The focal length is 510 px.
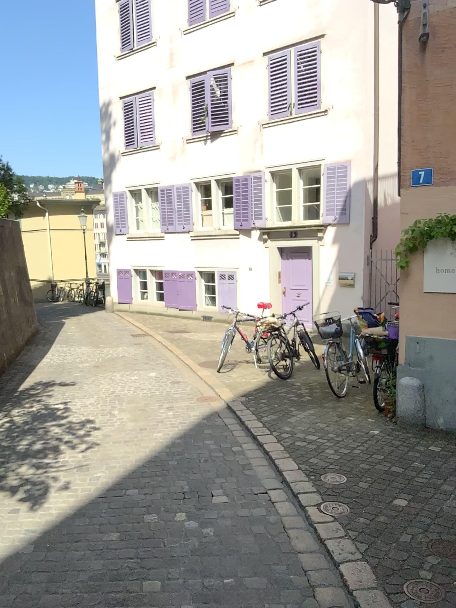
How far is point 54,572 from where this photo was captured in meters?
2.64

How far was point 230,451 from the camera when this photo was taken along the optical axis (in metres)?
4.43

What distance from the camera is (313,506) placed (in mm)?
3363

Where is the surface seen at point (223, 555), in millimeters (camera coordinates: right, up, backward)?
(-32, -1406, -2818)

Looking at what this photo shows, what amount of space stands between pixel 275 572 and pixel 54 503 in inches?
63.3

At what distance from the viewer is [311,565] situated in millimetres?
2723

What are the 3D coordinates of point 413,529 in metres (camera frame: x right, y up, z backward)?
(1.08, -1.33, -2.98)

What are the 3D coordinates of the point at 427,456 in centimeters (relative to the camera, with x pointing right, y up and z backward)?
(164, -127, -420)

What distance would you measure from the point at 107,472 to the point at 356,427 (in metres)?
2.41

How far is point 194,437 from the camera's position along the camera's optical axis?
480 cm

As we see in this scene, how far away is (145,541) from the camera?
296cm

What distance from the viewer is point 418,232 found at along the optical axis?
477cm

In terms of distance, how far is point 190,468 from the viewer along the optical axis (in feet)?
13.4

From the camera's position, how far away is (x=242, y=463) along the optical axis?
4.16 metres
